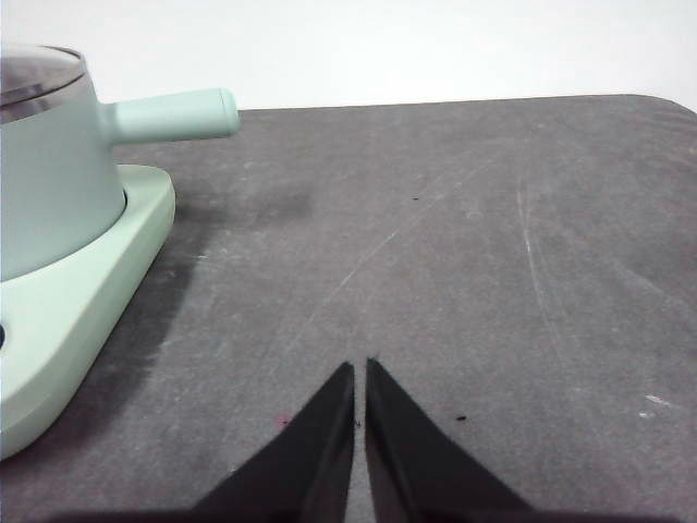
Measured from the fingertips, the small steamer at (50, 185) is 23.0 centimetres away.
